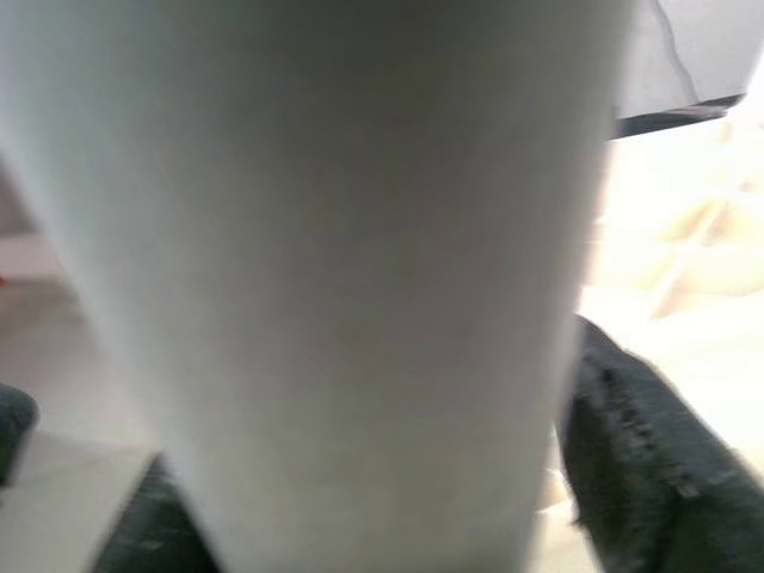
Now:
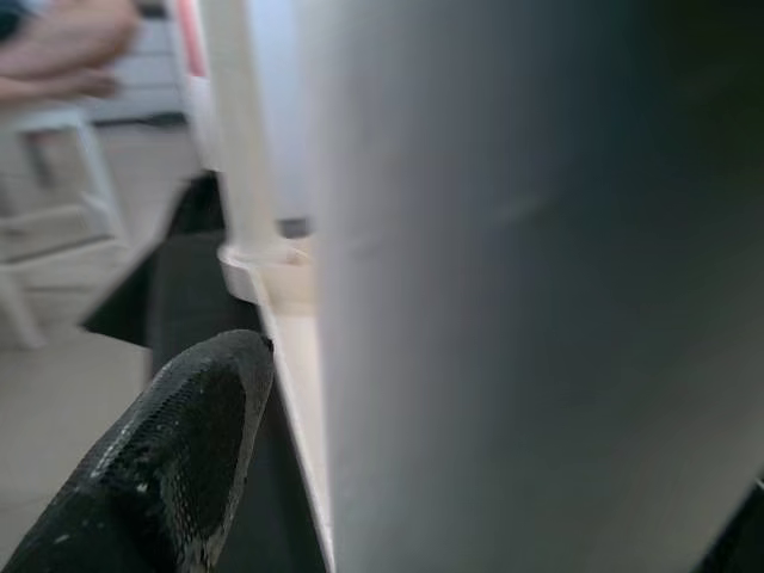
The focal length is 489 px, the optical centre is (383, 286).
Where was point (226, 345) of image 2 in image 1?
on the gripper
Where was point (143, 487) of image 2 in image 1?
on the gripper
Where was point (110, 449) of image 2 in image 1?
on the gripper
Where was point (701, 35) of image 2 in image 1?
out of view
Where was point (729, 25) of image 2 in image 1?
out of view
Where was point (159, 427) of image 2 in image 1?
on the gripper
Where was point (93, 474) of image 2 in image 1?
on the gripper
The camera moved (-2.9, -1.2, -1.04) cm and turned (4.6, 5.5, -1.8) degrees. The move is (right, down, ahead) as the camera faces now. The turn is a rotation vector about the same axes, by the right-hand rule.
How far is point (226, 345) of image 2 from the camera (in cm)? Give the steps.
Same point in image 1: it moves with the camera, so can't triangulate
Estimated depth ≈ 9.0 cm
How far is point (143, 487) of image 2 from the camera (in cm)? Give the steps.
Same point in image 1: it moves with the camera, so can't triangulate
Estimated depth ≈ 6.2 cm
